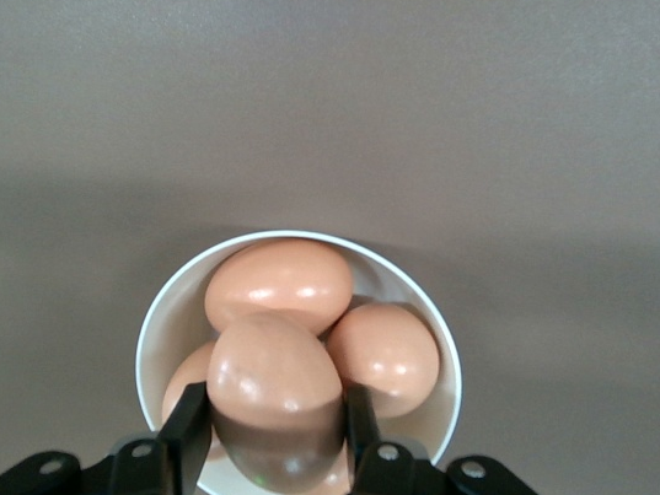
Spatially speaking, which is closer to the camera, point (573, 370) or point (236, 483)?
point (236, 483)

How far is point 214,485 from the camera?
0.187 metres

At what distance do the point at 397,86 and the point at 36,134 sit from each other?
0.505 feet

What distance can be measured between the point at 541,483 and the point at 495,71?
187 millimetres

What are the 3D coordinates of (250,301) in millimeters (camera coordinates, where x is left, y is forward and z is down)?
(29, 172, 20)

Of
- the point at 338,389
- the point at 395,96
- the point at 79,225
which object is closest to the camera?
the point at 338,389

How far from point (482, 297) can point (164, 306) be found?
13.0 centimetres

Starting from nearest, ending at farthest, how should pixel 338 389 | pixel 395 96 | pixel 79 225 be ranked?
1. pixel 338 389
2. pixel 395 96
3. pixel 79 225

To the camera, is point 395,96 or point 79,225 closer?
point 395,96

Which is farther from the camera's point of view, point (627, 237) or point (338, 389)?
point (627, 237)

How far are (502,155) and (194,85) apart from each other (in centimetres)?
12.6

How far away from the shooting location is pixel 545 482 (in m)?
0.227

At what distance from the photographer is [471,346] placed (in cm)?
21.1

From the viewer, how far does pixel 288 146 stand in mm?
193

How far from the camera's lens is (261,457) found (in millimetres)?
144

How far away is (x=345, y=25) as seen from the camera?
0.179 meters

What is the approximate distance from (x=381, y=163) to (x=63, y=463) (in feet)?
0.476

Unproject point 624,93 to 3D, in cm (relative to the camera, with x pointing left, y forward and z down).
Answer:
(-11.1, 18.0, -5.8)

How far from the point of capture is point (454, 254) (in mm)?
201

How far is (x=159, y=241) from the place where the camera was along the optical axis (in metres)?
0.208

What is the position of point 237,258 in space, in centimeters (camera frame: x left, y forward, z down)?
(3.4, 17.7, 0.4)

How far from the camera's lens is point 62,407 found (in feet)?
0.768

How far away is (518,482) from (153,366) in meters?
0.135
